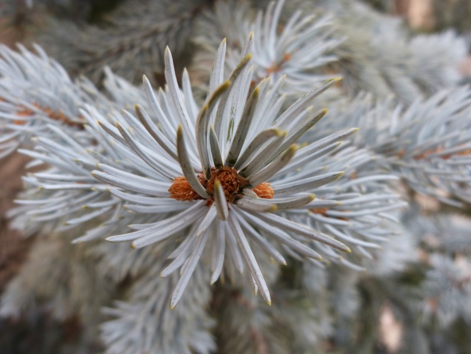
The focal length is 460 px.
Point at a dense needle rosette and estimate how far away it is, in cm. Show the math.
Position in the image: (222, 170)
Edges: (102, 125), (347, 196)
Apparent size = √((347 - 102)² + (196 - 125)²) = 255 px
Real size ≈ 4.1 cm
Distance = focal length × real size / apparent size = 460 × 4.1 / 255 = 7.4 cm
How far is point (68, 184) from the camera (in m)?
0.085
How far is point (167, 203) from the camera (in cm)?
7.9
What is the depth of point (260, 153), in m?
0.068
